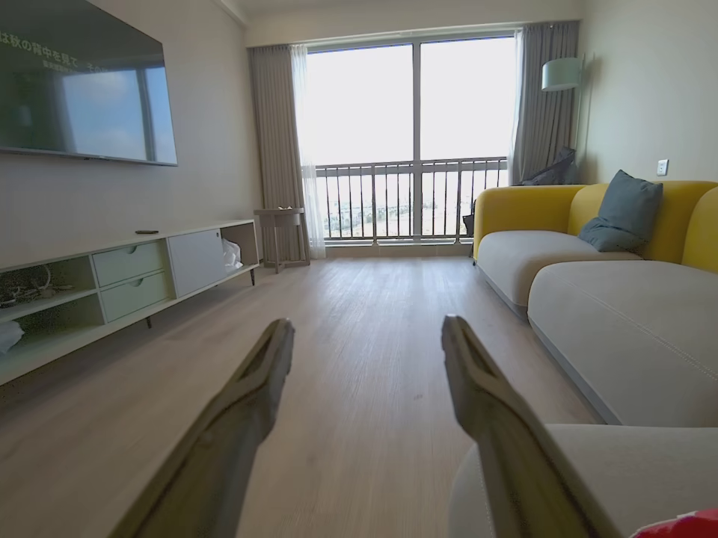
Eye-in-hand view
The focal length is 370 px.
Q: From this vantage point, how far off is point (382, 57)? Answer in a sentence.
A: Point (382, 57) has a depth from the camera of 3.96 m.
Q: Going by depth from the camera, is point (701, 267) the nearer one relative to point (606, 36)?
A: yes
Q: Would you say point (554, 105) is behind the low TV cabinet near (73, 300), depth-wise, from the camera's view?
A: yes
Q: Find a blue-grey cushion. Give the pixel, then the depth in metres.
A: (622, 213), 1.72 m
